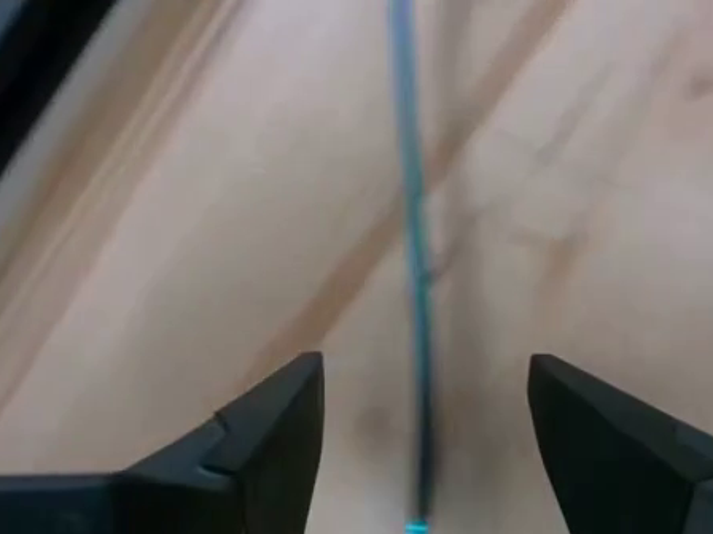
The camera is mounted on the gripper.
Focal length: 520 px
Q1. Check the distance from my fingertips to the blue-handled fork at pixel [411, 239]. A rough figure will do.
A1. 32 mm

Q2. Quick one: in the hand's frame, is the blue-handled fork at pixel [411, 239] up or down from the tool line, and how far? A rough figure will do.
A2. 26 mm up

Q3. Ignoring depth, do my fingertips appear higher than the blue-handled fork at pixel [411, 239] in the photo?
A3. no

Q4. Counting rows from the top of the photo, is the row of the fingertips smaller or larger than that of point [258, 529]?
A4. smaller

